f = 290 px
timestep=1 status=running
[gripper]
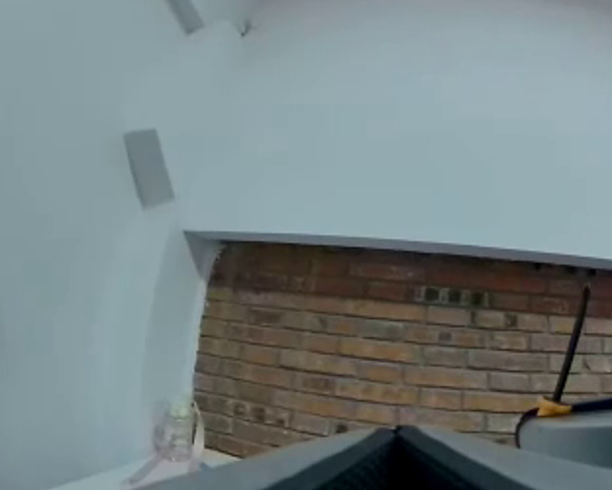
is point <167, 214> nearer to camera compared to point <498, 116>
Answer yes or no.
No.

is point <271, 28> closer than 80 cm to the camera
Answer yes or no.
No.

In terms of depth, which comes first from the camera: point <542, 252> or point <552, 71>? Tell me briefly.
That's point <542, 252>.

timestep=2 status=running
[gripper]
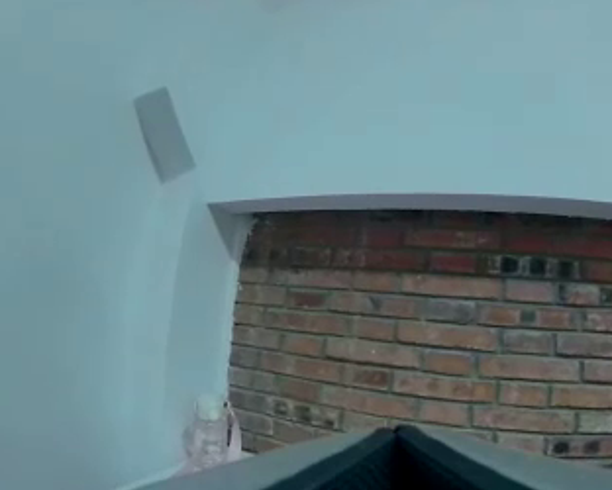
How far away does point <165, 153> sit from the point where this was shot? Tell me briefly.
80.2 cm or so.

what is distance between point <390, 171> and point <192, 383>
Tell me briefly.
My estimate is 71.1 cm.

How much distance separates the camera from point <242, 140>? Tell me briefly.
Close to 81.6 cm.

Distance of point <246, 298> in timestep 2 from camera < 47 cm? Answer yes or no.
No.

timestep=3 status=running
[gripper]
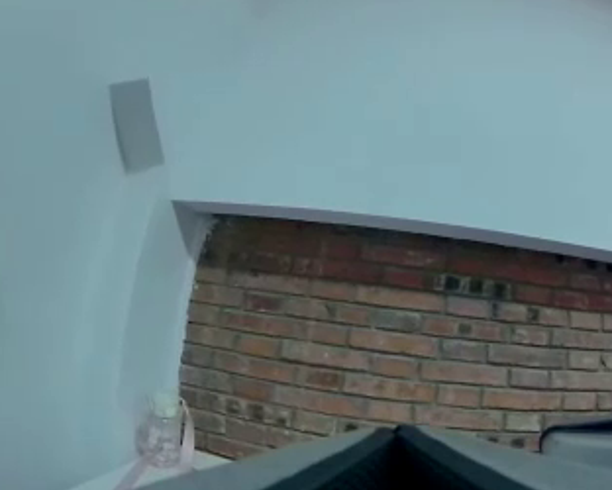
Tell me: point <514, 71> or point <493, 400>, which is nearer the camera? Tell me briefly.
Point <493, 400> is in front.

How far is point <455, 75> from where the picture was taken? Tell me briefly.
71.9 cm or so.

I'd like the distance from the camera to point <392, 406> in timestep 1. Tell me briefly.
That's 70.7 cm.

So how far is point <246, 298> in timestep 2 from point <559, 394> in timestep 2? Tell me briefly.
Roughly 84.7 cm in a straight line.

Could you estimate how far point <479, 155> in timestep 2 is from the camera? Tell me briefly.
Depth: 51.6 cm.

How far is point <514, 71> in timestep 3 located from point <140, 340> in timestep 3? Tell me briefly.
I get 125.9 cm.

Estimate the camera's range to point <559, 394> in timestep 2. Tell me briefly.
Its depth is about 42.4 cm.

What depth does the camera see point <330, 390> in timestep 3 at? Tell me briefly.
It's 70.3 cm away.

